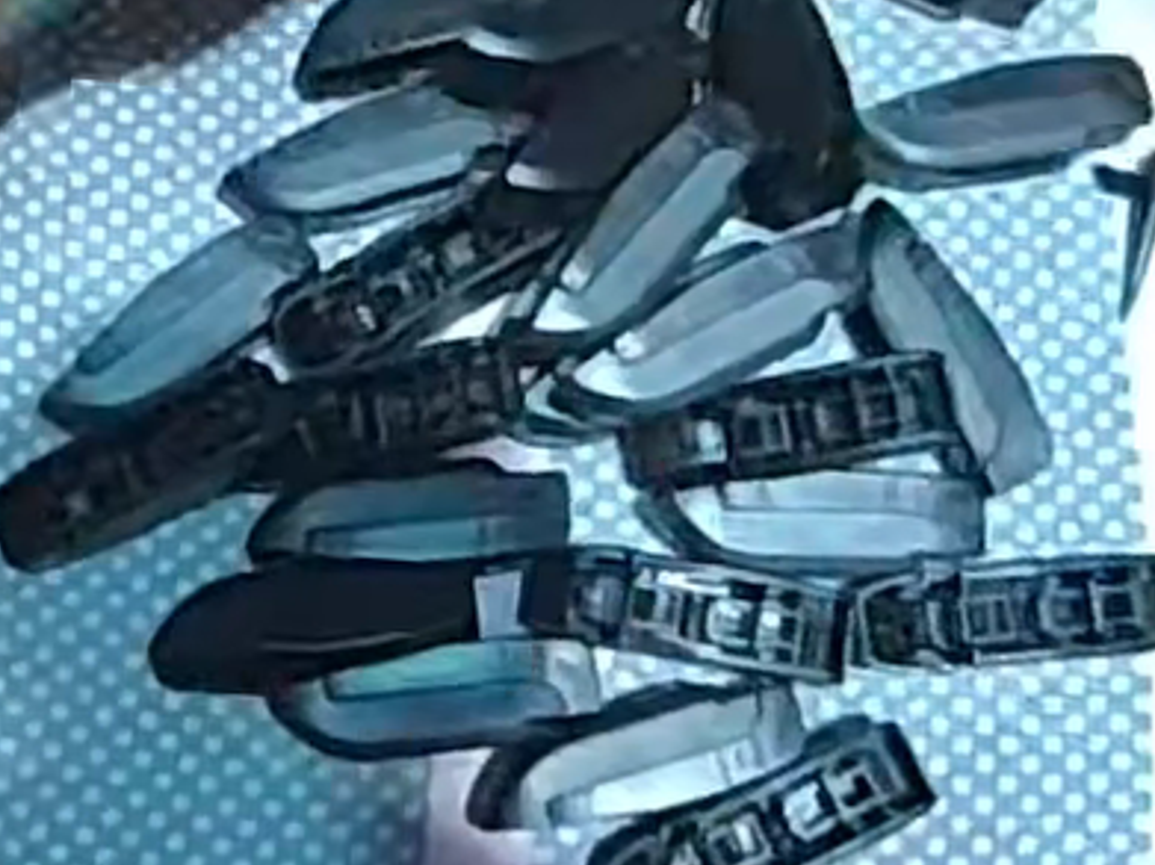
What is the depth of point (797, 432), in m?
0.32
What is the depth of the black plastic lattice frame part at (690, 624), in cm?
31.5
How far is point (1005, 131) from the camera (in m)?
0.33
